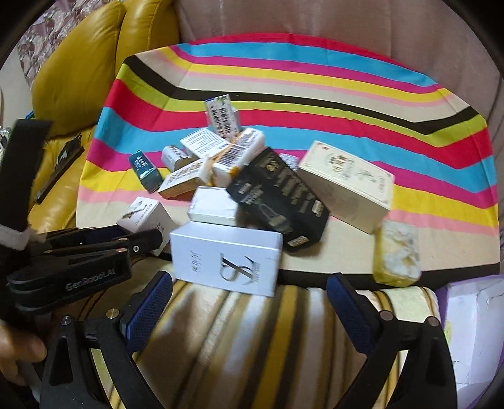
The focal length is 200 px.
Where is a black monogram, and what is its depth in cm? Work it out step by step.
Pixel: (227, 256)
Endpoints: (220, 267), (254, 271)
Span in the image = sqrt((254 - 220)**2 + (271 - 267)**2) = 34 px
Actual span ~ 2.4 cm
Distance from the camera = focal length * actual span / span in the image = 200 * 2.4 / 34 = 14.1 cm
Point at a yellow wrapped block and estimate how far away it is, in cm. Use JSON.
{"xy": [397, 252], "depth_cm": 13.6}
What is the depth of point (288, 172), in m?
0.15
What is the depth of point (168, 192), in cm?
20.7
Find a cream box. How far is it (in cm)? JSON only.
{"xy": [346, 186], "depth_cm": 15.1}
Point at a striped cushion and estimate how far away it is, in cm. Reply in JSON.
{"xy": [252, 346], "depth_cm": 9.7}
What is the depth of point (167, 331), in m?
0.10
